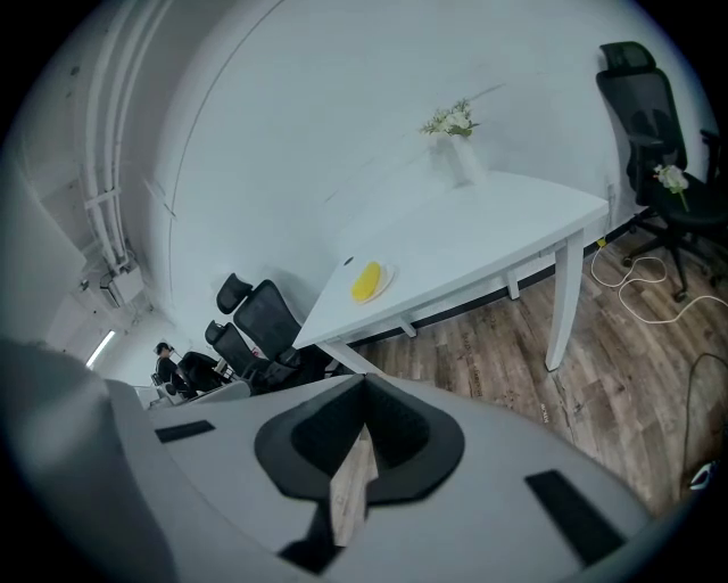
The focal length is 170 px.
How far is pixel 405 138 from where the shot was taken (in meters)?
0.61

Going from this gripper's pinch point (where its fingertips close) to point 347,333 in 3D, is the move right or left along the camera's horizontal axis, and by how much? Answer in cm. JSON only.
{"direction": "left", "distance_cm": 4.6}

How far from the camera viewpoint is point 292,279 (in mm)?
1261

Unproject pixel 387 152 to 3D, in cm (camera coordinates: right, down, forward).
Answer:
(9.6, -62.3, 66.0)

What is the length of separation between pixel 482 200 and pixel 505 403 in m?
0.91

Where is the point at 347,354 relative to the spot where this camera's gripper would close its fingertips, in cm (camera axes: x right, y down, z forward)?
(-6.7, 20.9, 55.2)

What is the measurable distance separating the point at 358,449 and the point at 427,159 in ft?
5.63

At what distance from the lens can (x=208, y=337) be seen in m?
1.46

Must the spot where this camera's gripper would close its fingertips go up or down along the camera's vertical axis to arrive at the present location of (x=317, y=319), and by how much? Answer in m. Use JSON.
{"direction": "down", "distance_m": 0.060}

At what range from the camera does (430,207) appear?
0.70 metres

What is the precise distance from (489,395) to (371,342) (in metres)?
1.09

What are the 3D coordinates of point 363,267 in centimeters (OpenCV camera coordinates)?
(-1.1, -9.1, 70.4)

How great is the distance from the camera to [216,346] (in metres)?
1.51

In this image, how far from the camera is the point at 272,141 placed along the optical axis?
681 millimetres

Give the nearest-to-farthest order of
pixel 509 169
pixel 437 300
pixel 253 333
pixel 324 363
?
pixel 437 300 < pixel 509 169 < pixel 324 363 < pixel 253 333

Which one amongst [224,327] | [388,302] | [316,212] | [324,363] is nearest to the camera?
[388,302]

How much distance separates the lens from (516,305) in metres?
0.91

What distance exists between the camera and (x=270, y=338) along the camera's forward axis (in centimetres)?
124.6

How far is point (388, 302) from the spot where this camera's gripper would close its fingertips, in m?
0.30

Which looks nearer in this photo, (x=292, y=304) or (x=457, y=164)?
(x=457, y=164)

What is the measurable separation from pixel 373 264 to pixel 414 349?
0.95 meters

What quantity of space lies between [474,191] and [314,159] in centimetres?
74.9

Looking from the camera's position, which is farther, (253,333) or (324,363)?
(253,333)

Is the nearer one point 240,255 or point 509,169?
point 509,169

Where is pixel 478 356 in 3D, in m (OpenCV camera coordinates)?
(0.674, 0.409, 0.890)

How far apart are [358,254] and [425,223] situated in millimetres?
385

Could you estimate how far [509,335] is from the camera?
838mm
